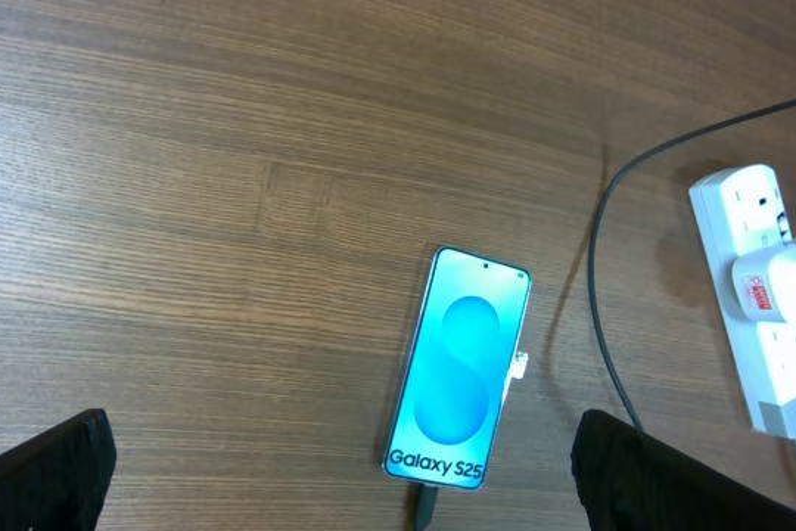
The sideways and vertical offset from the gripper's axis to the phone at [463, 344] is 7.3 cm to the right and 10.5 cm down.
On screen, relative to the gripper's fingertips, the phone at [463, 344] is higher.
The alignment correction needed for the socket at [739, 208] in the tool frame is 28.2 cm to the right and 4.0 cm down.
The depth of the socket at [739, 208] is 34.0 cm.
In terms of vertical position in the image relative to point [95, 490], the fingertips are further up.
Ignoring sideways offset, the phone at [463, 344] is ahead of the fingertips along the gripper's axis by 17.9 cm.
